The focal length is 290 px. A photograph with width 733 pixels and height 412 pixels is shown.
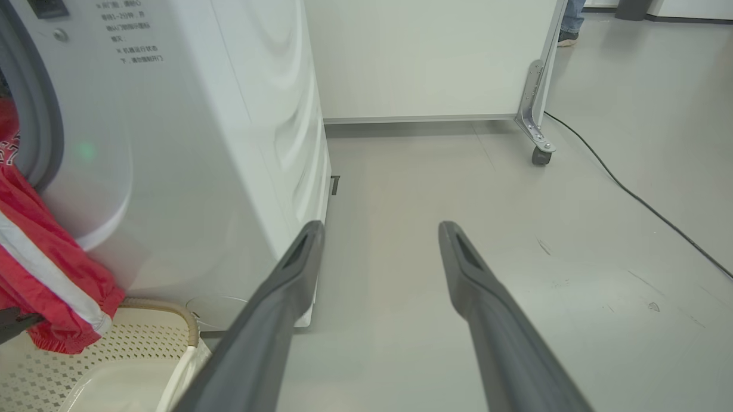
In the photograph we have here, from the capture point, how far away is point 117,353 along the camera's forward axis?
431mm

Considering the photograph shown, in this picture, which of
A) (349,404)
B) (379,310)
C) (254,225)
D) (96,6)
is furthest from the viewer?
(379,310)

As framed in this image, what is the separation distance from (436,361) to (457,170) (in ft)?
1.769

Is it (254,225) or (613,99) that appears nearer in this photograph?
(254,225)

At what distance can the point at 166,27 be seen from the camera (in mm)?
191

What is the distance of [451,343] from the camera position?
45.1 centimetres

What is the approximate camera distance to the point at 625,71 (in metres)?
1.396

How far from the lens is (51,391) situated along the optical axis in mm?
376

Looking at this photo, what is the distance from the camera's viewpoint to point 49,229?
28.2 cm

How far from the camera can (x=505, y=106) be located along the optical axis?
0.879 meters

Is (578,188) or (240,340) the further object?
(578,188)

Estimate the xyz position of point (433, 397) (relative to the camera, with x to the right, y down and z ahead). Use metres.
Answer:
(0.094, 0.273, 0.392)

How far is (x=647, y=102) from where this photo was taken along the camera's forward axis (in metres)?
1.103

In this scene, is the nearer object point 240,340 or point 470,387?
point 240,340

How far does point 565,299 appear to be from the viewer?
0.497 metres

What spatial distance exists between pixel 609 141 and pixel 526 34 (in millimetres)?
439

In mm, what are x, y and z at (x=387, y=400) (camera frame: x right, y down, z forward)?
(30, 278, 394)

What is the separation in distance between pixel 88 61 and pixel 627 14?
3608 mm

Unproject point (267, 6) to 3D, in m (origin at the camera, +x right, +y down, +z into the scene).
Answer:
(-0.119, -0.239, 0.363)

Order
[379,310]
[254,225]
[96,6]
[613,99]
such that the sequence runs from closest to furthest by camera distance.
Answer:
[96,6] < [254,225] < [379,310] < [613,99]

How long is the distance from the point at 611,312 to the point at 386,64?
0.746 meters

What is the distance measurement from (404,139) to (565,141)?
500 millimetres

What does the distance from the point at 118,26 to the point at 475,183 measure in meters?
0.738
